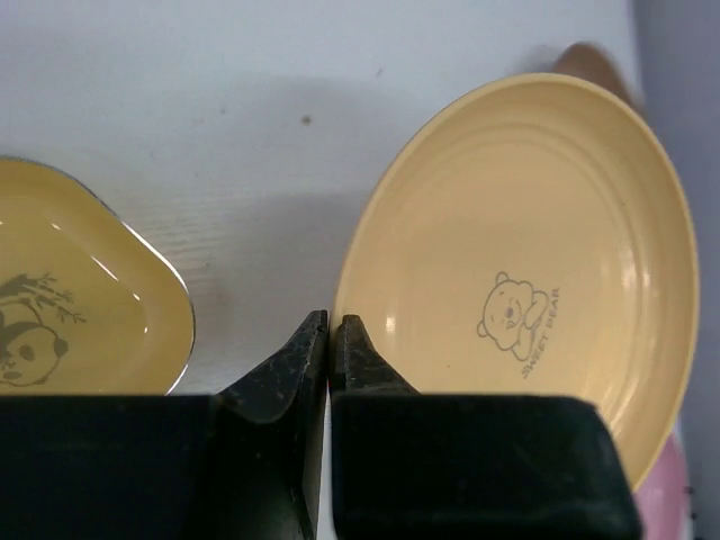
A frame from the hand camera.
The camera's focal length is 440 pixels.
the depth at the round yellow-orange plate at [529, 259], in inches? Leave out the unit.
7.6
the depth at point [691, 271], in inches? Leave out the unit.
8.5
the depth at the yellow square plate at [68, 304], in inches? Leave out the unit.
9.3
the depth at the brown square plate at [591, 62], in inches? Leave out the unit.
15.6
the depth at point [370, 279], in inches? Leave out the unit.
6.1
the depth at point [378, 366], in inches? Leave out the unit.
3.8
